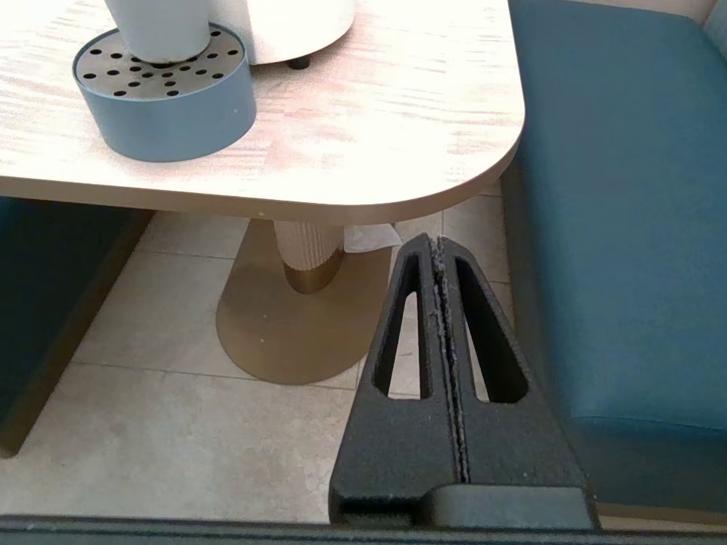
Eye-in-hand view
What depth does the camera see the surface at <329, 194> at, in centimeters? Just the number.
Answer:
33.9
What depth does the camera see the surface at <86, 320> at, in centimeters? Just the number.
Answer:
106.9
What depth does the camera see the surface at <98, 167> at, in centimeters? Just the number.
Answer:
35.8
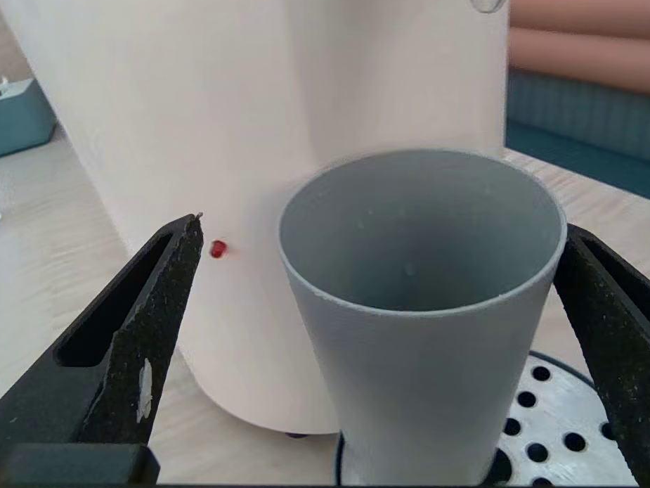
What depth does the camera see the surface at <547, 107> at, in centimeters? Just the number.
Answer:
117.4
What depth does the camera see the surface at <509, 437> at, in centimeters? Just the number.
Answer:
18.6
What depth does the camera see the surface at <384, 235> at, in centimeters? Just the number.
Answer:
15.4
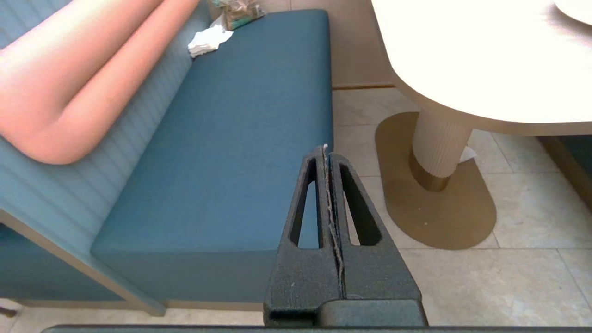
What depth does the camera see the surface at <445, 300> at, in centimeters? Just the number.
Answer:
90.1
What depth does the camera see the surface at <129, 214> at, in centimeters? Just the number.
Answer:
62.7
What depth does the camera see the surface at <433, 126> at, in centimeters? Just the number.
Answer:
97.9
